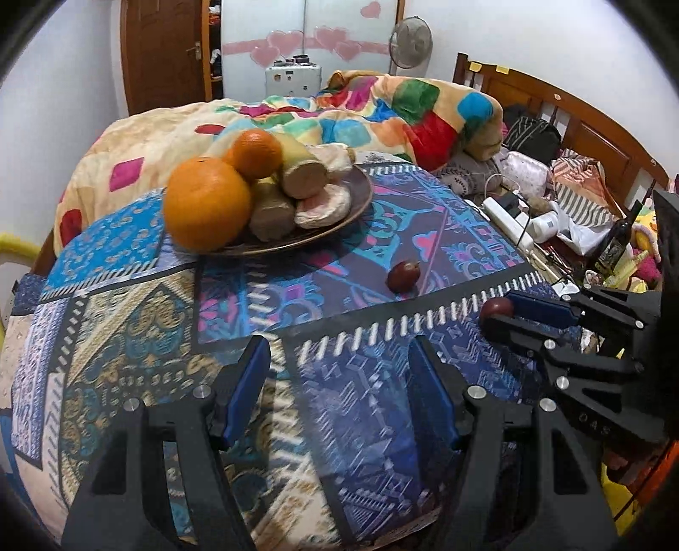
> What distance is point (264,344) from the camera at? A rough figure will do. Say it as you would aloud.
eleven centimetres
> How far does the camera sit from point (320,318)? A rough figure will do. Say it as you would aloud.
fifteen centimetres
> If I'm looking through this camera, how far away is point (475,221)? A rough figure will do. Say it as you would aloud.
twenty-four centimetres
> Which one is less deep in the scene, point (482,91) or point (253,482)?
point (253,482)
